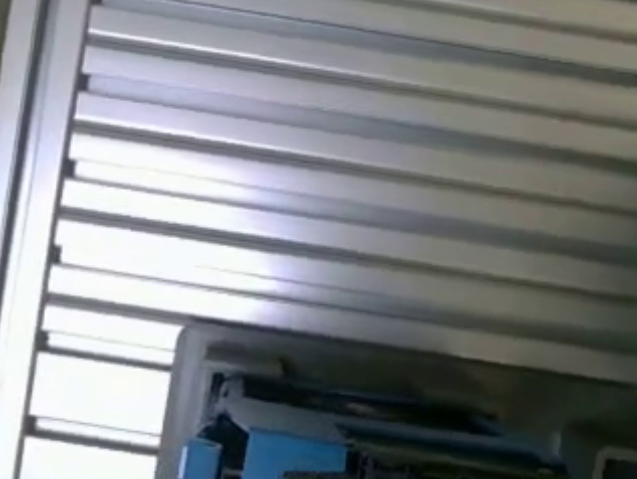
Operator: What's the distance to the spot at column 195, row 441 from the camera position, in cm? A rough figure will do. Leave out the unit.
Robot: 20
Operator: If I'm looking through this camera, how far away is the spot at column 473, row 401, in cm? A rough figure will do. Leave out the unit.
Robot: 37
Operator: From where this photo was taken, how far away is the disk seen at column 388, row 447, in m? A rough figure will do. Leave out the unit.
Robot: 0.22
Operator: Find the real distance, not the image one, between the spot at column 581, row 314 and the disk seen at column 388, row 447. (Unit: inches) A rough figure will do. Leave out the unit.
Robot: 7
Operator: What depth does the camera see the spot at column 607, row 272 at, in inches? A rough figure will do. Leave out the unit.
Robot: 15
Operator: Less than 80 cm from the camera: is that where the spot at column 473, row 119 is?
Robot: yes
